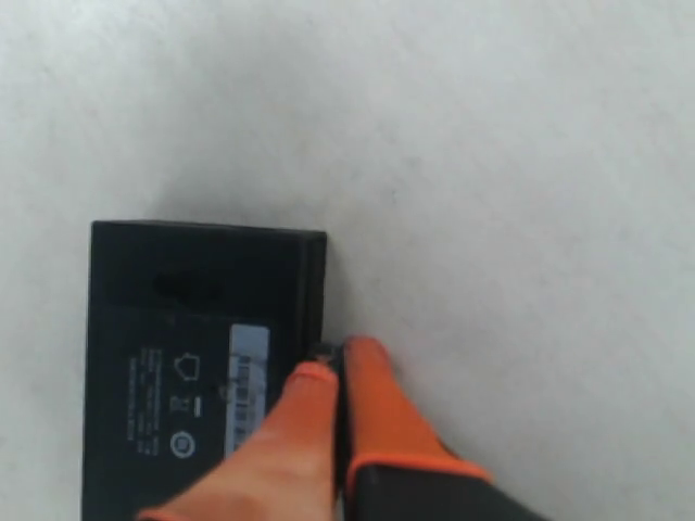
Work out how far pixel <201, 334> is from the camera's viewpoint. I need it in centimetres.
11.5
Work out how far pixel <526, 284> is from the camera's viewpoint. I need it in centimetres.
13.0
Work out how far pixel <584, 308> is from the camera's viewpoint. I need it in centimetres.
12.8
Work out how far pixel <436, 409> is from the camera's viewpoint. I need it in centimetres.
13.5
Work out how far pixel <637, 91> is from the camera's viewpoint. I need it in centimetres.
12.4
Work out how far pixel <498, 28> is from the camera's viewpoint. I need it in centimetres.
13.0
